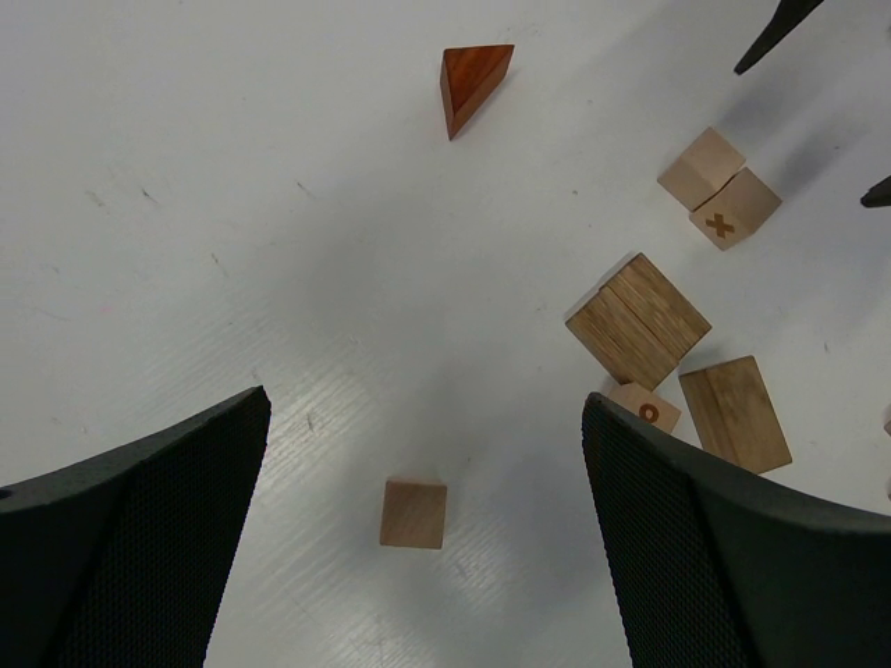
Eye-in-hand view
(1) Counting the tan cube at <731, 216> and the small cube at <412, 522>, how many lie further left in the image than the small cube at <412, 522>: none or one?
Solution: None
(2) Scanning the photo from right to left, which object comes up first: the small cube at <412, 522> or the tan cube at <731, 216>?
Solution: The tan cube
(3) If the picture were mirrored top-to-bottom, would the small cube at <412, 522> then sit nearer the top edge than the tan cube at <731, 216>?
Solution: Yes
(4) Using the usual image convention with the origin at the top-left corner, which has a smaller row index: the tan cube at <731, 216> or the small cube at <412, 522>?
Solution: The tan cube
